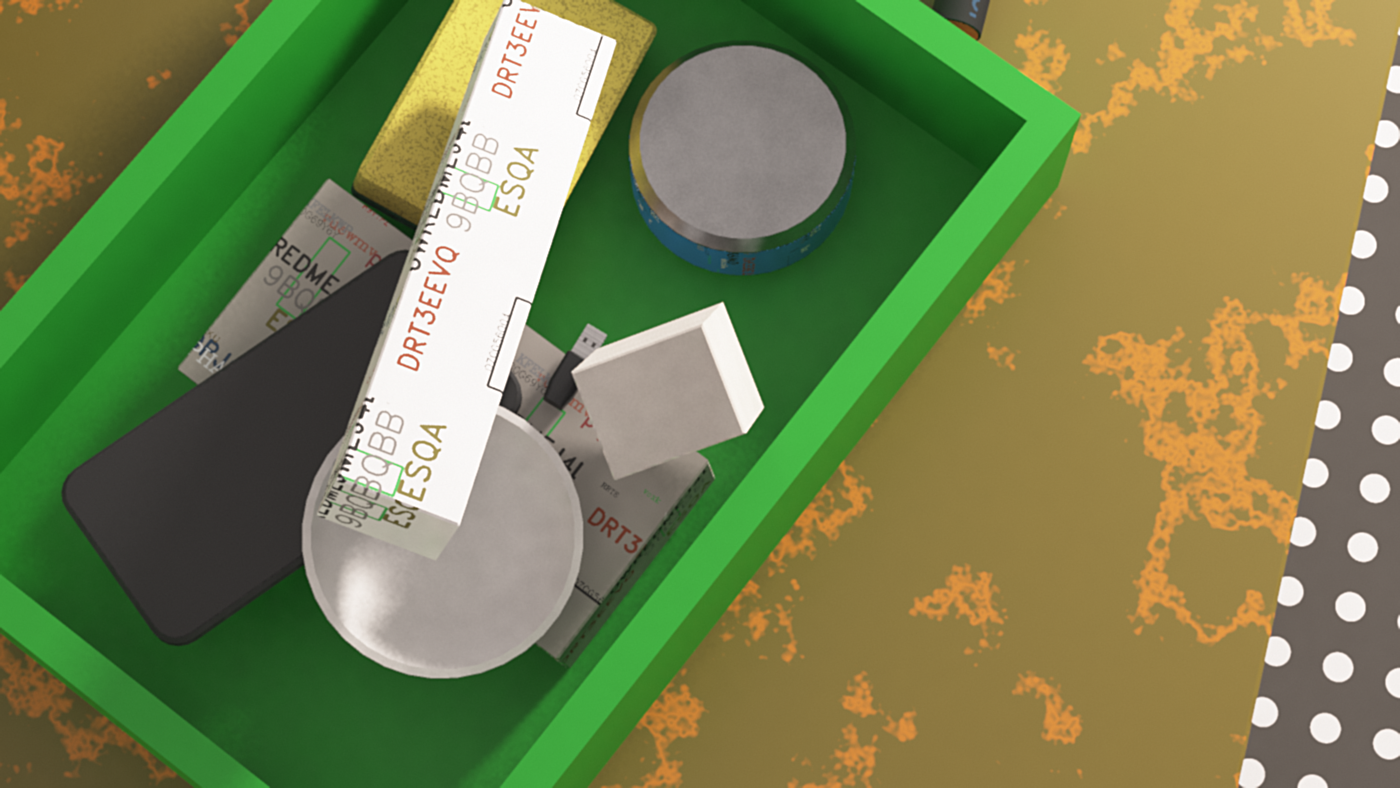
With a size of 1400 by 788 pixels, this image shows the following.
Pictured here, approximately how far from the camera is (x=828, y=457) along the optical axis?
1.096 meters

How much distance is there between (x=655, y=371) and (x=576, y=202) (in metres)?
0.150

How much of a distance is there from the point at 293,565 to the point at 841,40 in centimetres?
28.8

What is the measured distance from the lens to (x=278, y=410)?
108.2 centimetres

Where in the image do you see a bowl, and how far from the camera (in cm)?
(473, 578), 107.7 cm

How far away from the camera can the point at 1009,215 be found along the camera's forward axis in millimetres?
1101

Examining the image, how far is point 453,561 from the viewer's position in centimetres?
107.6

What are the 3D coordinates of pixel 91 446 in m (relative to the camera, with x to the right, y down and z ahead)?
(-0.228, 0.020, 1.135)

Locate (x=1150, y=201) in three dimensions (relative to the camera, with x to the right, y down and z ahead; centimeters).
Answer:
(17.3, -7.4, 116.5)

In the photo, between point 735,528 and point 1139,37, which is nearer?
point 735,528

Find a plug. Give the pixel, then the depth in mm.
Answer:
(563, 376), 1082 mm

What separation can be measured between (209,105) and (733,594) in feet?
0.853

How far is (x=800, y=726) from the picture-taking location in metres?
1.108

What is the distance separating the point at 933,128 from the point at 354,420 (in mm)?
275

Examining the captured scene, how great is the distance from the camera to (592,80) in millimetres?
1087

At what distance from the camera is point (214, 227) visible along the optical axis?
45.66 inches

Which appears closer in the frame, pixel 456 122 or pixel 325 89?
pixel 456 122

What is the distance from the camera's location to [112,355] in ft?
3.758
